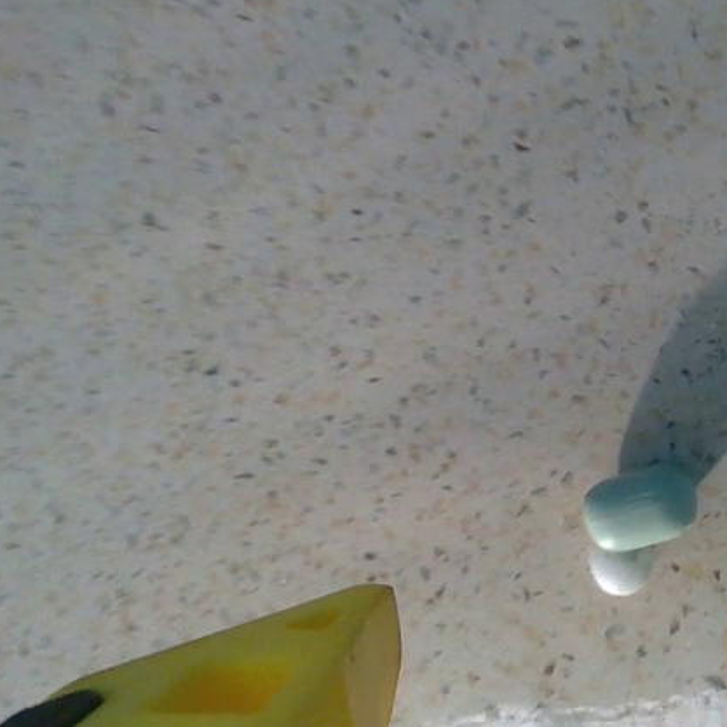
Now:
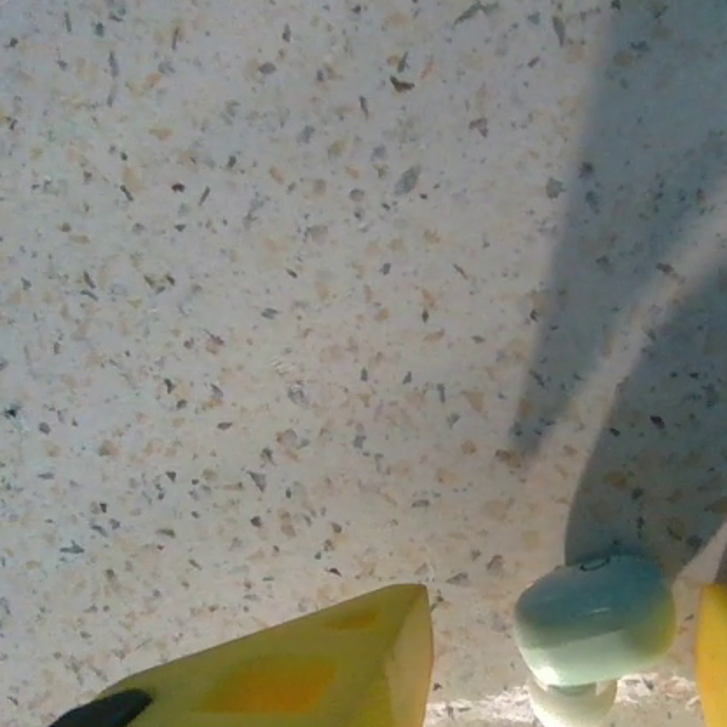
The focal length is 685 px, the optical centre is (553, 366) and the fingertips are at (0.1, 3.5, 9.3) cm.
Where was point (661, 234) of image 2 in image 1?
[691, 247]
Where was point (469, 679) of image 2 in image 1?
[543, 568]
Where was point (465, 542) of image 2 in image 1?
[546, 462]
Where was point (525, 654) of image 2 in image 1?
[593, 530]
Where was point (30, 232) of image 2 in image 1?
[245, 243]
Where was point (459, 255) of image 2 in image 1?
[554, 260]
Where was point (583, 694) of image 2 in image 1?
[630, 561]
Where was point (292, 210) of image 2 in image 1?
[438, 228]
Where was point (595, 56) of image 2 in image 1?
[651, 133]
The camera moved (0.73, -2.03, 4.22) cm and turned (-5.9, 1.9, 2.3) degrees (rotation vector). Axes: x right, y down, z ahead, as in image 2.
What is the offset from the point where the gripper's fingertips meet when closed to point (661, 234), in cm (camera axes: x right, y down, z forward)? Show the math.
Match in image 1: (691, 247)
Lens distortion: small
With the camera's turn undone = (691, 247) rotated by (5.9, -1.9, -2.3) degrees = (664, 169)
Disparity in y = 169 − 234 = -65 px
Pixels from centre = 169 − 366 = -197 px
Depth = (focal length × move down − pixels from centre × move ahead) / disparity = (685 × (-2.03) − (-197) × 4.22) / (-65) = (-1390.55 − (-831.34)) / (-65) = -559.21 / (-65) = 8.6 cm
Right of the camera = (x − centre x) × depth / focal length = (661 − 553) × 8.6 / 685 = 1.4 cm
Down from the camera = (y − centre y) × depth / focal length = (234 − 366) × 8.6 / 685 = -1.7 cm
From the fingertips = (right, down, depth) − fingertips = (1.4, -1.7, 8.6) − (0.1, 3.5, 9.3) = (1.3, -5.2, -0.7) cm
Between the fingers? no
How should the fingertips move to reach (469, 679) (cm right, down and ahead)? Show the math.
Match in image 1: (543, 568)
Lens distortion: small
With the camera's turn undone = (543, 568) rotated by (5.9, -1.9, -2.3) degrees = (527, 494)
Disparity in y = 494 − 679 = -185 px
Pixels from centre = 494 − 366 = 128 px
Depth = (focal length × move down − pixels from centre × move ahead) / disparity = (685 × (-2.03) − 128 × 4.22) / (-185) = (-1390.55 − 540.16) / (-185) = -1930.71 / (-185) = 10.4 cm
Right of the camera = (x − centre x) × depth / focal length = (469 − 553) × 10.4 / 685 = -1.3 cm
Down from the camera = (y − centre y) × depth / focal length = (679 − 366) × 10.4 / 685 = 4.8 cm
From the fingertips = (right, down, depth) − fingertips = (-1.3, 4.8, 10.4) − (0.1, 3.5, 9.3) = (-1.4, 1.3, 1.1) cm
Between the fingers? maybe
